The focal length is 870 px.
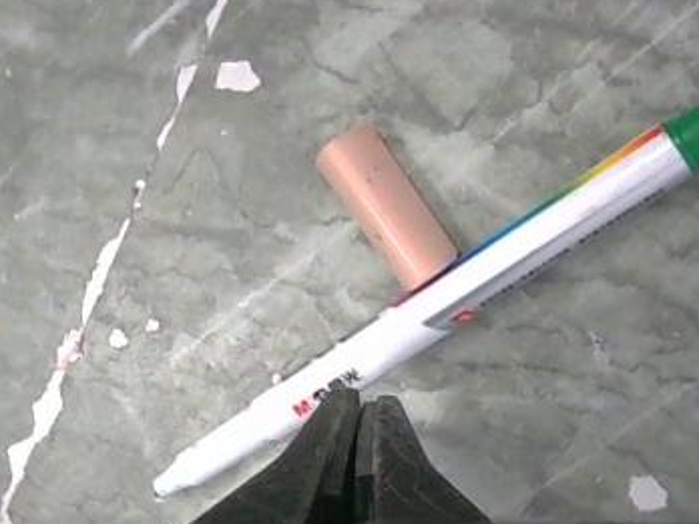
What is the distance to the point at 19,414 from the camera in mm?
195

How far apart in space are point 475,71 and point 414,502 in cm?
9.2

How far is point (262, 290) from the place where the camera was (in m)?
0.176

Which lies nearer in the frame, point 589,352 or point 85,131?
point 589,352

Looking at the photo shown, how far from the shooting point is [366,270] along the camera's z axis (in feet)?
0.558

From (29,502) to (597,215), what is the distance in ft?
0.457

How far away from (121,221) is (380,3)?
6.8 cm

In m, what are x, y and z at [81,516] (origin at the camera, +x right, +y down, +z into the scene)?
(-0.059, 0.057, 0.194)

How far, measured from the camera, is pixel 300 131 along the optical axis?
0.170m

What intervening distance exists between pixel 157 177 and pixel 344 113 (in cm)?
4.1

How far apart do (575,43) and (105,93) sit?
3.64 inches

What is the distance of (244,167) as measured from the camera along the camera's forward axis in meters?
0.174

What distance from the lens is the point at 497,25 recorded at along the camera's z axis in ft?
0.518

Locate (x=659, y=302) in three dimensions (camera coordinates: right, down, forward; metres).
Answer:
(0.057, 0.007, 0.156)

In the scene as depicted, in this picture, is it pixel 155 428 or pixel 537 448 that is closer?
pixel 537 448

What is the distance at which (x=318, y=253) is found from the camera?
172 millimetres

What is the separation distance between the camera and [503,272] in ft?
0.507

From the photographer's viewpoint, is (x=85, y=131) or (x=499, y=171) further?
(x=85, y=131)

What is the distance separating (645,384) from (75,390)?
119mm

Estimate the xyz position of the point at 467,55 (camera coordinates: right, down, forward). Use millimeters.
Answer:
(22, -38, 160)

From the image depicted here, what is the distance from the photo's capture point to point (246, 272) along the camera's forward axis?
0.579 ft
